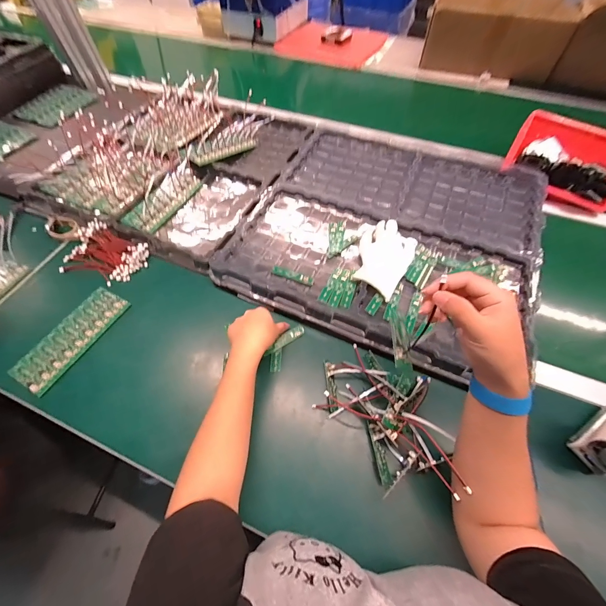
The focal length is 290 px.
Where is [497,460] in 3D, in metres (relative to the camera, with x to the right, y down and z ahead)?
(0.202, 0.164, 0.298)

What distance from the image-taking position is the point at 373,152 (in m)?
0.741

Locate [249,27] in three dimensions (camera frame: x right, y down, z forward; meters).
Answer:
(-0.210, -1.090, 1.132)

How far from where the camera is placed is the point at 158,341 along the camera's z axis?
549 mm

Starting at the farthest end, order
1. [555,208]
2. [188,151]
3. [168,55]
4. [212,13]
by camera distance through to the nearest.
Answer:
1. [168,55]
2. [212,13]
3. [555,208]
4. [188,151]

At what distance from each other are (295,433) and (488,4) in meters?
1.529

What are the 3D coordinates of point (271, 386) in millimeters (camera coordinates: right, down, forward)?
(-53, 140, 480)

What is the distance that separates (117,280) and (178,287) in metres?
0.118

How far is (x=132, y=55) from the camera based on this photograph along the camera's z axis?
1795 mm

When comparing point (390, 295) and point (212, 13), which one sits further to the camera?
point (212, 13)

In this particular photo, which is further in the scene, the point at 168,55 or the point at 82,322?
the point at 168,55

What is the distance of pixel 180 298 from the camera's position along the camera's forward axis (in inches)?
22.86

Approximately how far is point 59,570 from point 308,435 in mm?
1050

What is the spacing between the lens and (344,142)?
76.9 centimetres

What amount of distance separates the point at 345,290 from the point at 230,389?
0.871 feet

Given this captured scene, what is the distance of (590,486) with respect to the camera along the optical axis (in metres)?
0.390

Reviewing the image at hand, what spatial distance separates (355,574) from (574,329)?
1.366 metres

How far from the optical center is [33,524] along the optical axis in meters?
0.802

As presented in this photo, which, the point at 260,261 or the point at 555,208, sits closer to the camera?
the point at 260,261

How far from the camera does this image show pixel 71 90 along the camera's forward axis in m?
0.953

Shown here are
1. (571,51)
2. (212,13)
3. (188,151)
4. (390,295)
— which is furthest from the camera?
(212,13)

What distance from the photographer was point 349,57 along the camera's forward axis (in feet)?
3.796

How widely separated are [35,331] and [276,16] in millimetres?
1355
